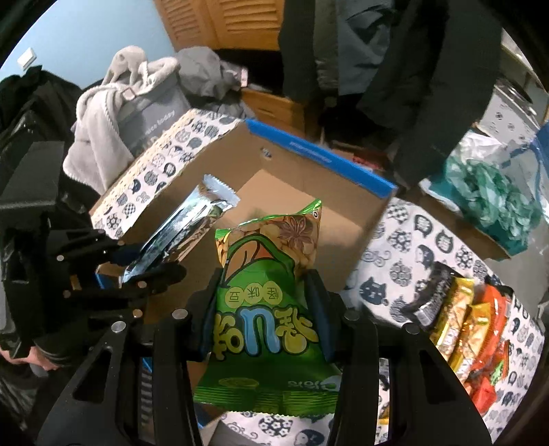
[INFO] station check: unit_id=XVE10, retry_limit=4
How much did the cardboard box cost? The photo can't show what the box cost.
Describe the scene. A black gripper holds a shiny green snack bag over an open cardboard box with a blue edge, and a second black gripper on the left holds a silvery packet. The box sits on a white cloth with a dark pattern, with more colourful packets lying on the right. Clothes, bags and wooden furniture surround the table.
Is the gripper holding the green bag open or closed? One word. Closed
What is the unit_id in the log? The unit_id is XVE10.
Can you measure the spot at pixel 421,288 to the puffy green bag at pixel 268,309? No need to be exact. 274 mm
